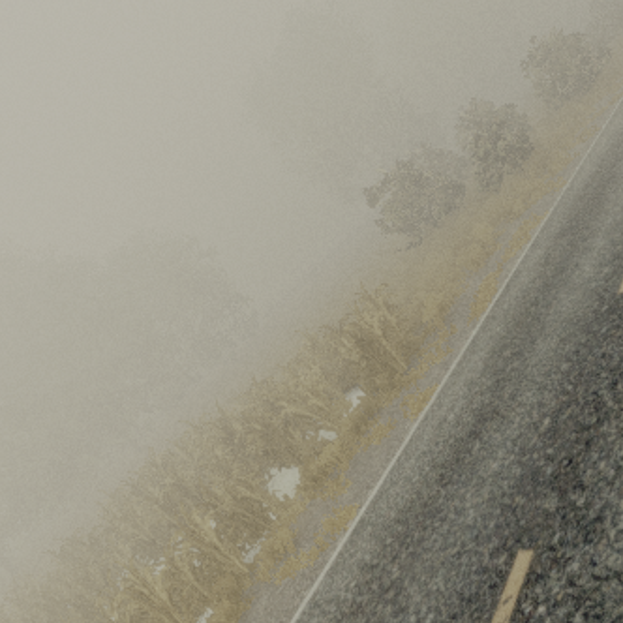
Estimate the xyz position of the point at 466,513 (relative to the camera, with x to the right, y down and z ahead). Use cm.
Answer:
(168, 214, 650)

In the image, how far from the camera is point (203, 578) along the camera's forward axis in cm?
1067

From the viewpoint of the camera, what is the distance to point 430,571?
6.18 meters

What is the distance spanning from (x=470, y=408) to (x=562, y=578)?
395 cm

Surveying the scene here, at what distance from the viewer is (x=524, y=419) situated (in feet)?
23.3

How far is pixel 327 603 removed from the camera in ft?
24.3

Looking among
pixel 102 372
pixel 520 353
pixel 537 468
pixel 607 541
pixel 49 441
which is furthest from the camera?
pixel 102 372

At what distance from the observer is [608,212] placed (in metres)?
10.7

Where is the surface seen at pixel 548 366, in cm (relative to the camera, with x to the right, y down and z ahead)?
(311, 70, 770)

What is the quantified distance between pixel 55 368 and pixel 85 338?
113 inches

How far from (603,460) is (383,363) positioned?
26.0 feet

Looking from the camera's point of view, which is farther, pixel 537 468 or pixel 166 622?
pixel 166 622

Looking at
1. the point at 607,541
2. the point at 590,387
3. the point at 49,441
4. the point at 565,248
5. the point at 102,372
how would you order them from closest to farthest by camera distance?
1. the point at 607,541
2. the point at 590,387
3. the point at 565,248
4. the point at 49,441
5. the point at 102,372

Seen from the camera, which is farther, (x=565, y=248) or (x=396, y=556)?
(x=565, y=248)

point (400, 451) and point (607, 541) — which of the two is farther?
point (400, 451)

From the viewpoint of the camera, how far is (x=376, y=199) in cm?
2525

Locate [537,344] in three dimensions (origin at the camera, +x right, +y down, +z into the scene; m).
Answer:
(3.28, 0.45, 8.52)
